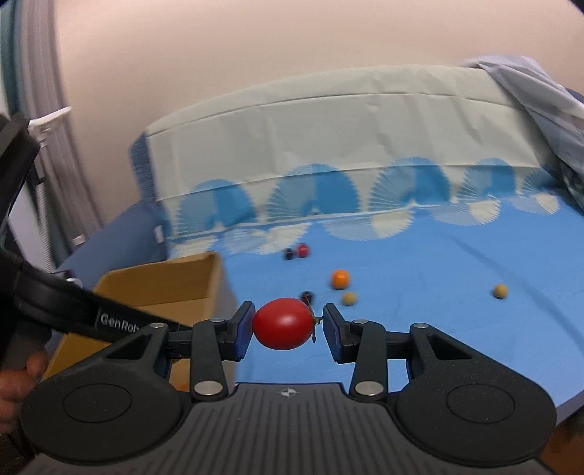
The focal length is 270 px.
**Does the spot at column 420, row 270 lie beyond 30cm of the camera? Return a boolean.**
true

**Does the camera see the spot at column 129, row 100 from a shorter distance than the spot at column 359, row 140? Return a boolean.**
false

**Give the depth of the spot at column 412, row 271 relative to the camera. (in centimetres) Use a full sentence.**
The scene depth at the spot at column 412, row 271 is 53.4cm.

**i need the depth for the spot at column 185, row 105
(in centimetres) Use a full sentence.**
Along the camera's viewing axis, the spot at column 185, row 105 is 86.0cm out.

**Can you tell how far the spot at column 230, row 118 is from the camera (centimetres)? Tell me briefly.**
The spot at column 230, row 118 sits 73.0cm from the camera.

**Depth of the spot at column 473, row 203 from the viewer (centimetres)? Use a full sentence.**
The z-distance from the camera to the spot at column 473, row 203 is 70.2cm.

